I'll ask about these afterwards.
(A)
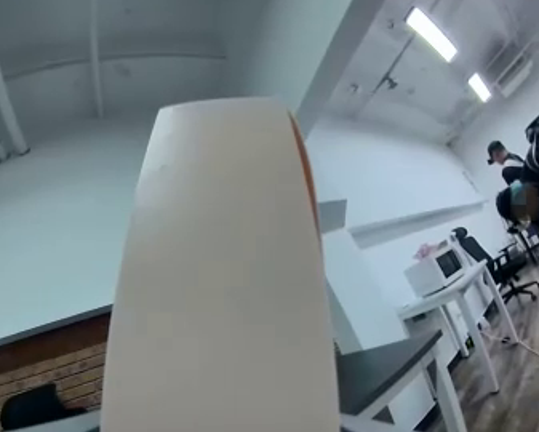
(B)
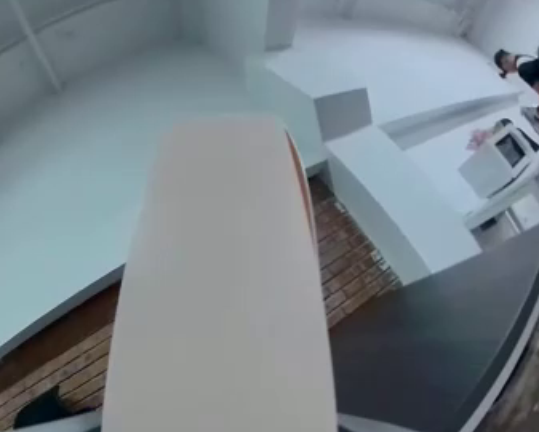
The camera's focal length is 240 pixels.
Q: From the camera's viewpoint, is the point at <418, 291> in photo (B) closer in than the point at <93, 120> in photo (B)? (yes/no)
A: yes
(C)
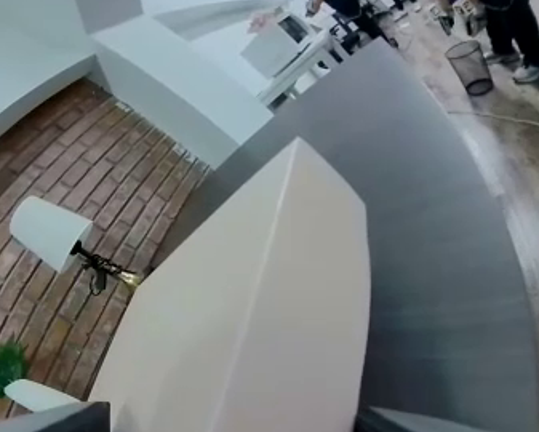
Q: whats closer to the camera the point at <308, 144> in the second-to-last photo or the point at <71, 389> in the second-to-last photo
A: the point at <71, 389> in the second-to-last photo
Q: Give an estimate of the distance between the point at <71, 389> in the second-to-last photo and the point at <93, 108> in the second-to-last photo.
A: 167.5 cm
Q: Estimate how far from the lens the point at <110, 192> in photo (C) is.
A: 77.0 cm
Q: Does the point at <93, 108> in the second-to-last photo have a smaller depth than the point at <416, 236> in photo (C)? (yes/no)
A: no
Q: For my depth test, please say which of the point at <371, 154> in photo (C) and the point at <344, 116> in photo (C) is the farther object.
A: the point at <344, 116> in photo (C)
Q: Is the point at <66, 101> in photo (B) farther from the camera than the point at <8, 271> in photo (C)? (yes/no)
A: yes
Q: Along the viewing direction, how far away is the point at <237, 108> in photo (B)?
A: 143.6 cm
